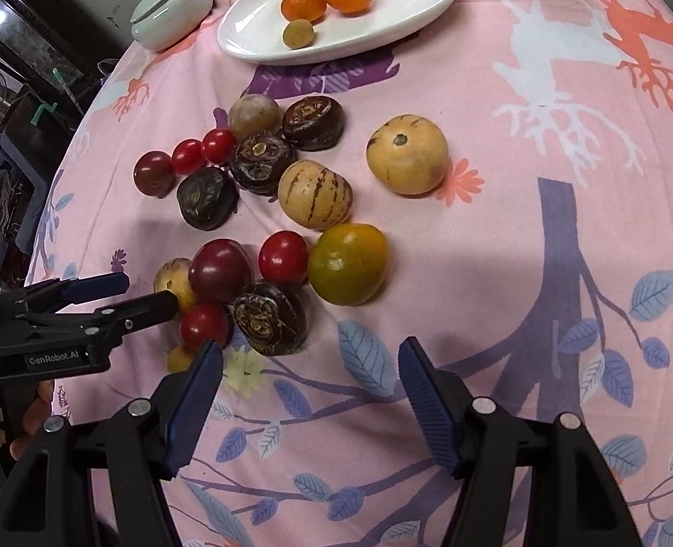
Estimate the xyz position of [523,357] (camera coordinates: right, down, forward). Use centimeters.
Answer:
(9.4, 4.3, 13.7)

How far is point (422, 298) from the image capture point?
16.1cm

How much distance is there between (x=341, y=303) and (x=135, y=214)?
0.759ft

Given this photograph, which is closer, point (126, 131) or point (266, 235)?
point (266, 235)

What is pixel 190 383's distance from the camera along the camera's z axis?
86 millimetres

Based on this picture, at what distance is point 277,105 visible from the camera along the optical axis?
206 millimetres

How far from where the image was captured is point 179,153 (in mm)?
224

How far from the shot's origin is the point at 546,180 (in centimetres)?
14.9

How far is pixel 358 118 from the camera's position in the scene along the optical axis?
0.657ft

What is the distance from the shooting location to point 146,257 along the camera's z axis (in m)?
0.239

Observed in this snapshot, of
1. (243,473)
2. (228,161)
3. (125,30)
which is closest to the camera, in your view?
(243,473)

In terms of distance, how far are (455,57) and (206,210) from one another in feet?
0.708

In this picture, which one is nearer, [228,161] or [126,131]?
[228,161]

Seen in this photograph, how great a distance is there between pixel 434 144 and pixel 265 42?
22.8cm

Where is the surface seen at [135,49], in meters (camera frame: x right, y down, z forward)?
(-0.369, -0.420, 0.395)

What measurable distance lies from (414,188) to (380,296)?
6.0 centimetres

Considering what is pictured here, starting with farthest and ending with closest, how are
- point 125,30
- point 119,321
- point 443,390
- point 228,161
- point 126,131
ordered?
point 125,30, point 126,131, point 228,161, point 119,321, point 443,390

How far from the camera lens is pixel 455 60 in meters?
0.186

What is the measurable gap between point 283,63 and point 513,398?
0.275m

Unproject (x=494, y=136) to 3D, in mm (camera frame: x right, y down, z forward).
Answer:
(99, -82, 166)

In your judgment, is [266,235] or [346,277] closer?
[346,277]

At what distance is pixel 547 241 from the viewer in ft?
0.472

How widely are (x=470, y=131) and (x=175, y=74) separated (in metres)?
0.351
